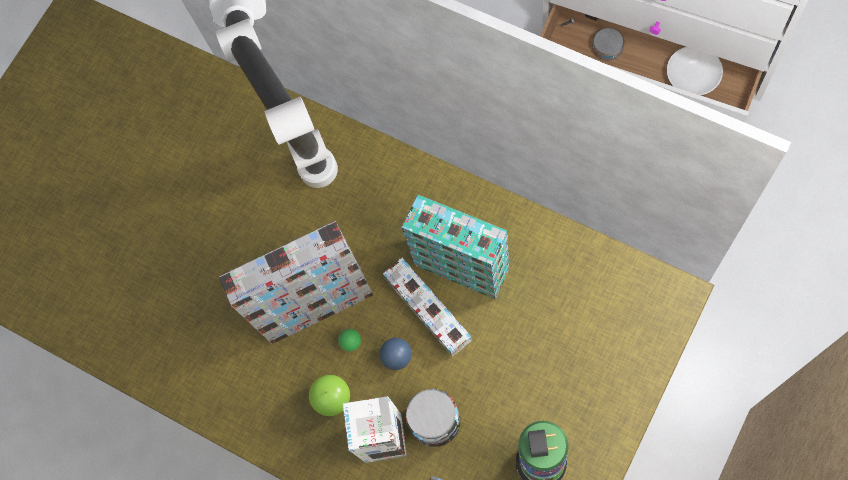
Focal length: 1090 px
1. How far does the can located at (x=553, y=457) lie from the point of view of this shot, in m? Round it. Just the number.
1.6
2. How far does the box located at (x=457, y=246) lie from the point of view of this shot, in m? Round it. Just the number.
1.7
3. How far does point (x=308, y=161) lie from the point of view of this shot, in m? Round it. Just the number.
1.9
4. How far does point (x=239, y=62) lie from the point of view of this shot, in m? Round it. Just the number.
1.8
